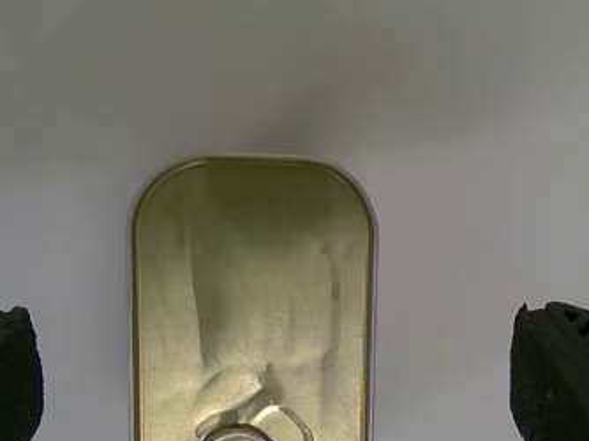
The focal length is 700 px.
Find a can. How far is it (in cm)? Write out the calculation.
Location: (251, 246)
Edge pixels: (133, 369), (371, 369)
Size in the image = 371 - 133 = 238 px
Real size ≈ 5.5 cm
Depth = focal length * real size / size in the image = 700 * 5.5 / 238 = 16.2 cm
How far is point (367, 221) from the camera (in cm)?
15.8
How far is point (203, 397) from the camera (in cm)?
16.1
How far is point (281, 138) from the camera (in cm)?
20.3
